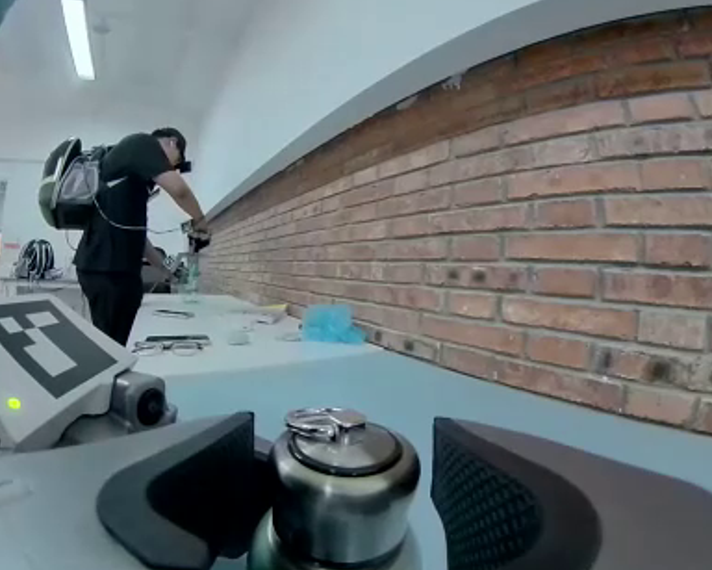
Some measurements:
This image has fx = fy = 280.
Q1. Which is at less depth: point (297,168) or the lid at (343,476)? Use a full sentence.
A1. Between point (297,168) and the lid at (343,476), the one more in the foreground is the lid at (343,476).

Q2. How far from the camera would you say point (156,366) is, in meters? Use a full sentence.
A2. Point (156,366) lies at roughly 0.438 meters from the camera.

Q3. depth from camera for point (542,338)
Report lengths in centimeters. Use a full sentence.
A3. In this image, the depth of point (542,338) is roughly 42.9 centimeters.

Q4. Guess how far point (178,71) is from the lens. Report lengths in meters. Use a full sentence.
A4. The camera is separated from point (178,71) by 2.305 meters.

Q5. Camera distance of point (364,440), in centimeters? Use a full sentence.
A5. The depth of point (364,440) is 8.0 centimeters.

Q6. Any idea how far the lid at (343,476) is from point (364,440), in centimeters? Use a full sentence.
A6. The actual distance between the lid at (343,476) and point (364,440) is close to 1.4 centimeters.

